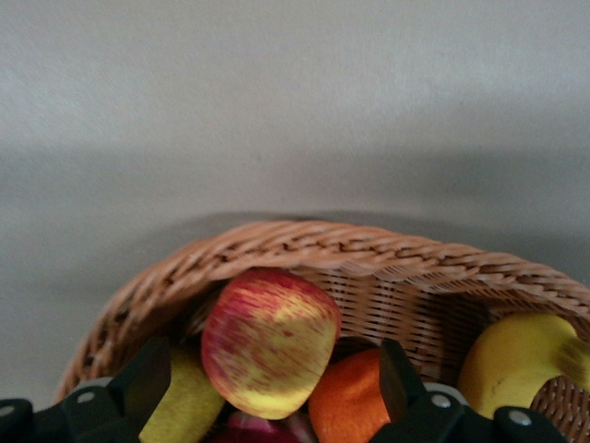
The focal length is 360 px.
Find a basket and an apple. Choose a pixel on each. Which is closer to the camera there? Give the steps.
Basket: at (427, 294), depth: about 24.3 cm
Apple: at (271, 331), depth: about 16.3 cm
Compare the depths: 16.3 < 24.3
Answer: apple
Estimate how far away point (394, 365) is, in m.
0.128
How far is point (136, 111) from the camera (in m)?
0.203
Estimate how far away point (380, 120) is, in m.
0.220
